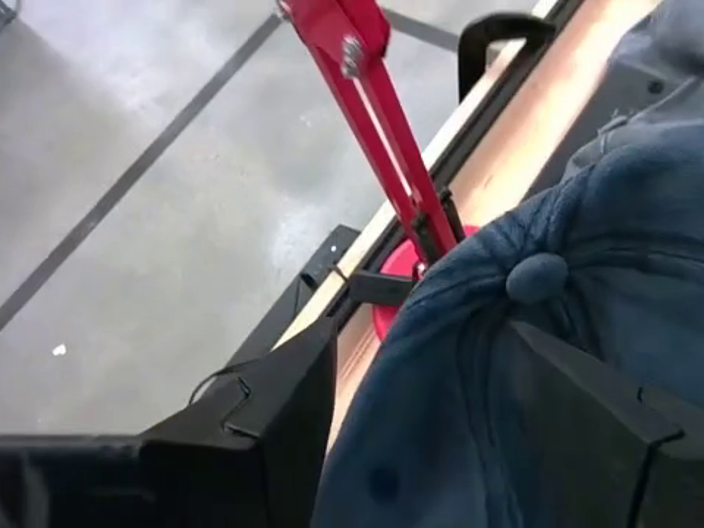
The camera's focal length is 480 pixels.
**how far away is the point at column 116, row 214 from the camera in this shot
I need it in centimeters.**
160.2

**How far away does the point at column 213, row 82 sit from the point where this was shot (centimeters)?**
173.6

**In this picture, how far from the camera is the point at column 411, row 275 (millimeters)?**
401

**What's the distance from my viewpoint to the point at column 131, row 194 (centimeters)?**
162.2

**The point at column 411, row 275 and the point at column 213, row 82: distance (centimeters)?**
158.5

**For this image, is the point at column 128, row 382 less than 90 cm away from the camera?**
nope

